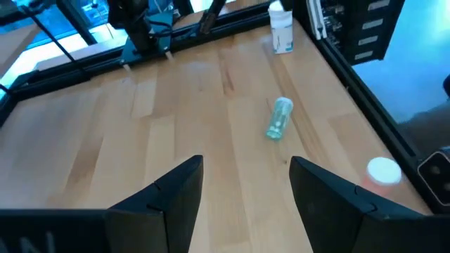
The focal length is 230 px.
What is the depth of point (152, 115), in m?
0.423
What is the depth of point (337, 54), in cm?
40.3
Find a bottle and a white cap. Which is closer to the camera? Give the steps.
Bottle: pixel (283, 107), depth ≈ 33.1 cm
White cap: pixel (383, 168), depth ≈ 20.8 cm
Depths: 20.8 < 33.1
Closer: white cap
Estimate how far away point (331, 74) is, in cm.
38.3
